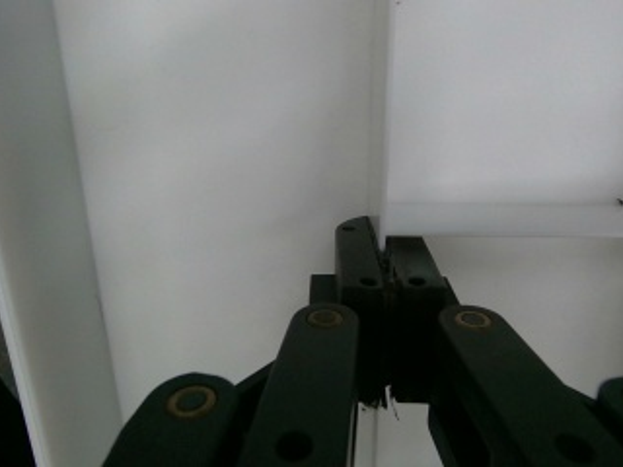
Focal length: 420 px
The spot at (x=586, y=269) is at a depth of 16.0 centimeters.
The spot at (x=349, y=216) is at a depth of 16.4 centimeters.
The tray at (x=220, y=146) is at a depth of 16.3 centimeters.
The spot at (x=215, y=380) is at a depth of 6.2 centimeters.
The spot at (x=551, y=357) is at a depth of 17.6 centimeters.
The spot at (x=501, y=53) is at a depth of 13.6 centimeters.
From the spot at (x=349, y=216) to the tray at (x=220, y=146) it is 5.6 centimeters.
